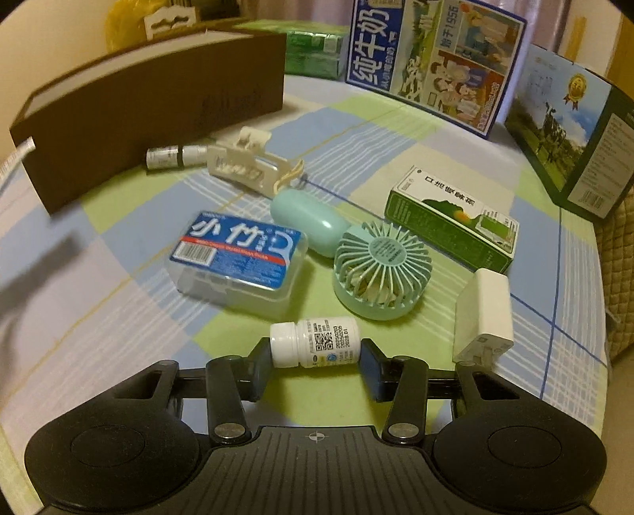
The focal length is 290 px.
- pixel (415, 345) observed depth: 18 cm
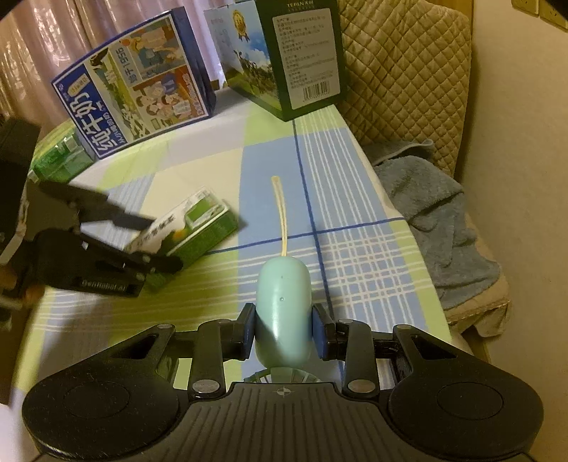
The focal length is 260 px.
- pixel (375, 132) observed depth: 57 cm
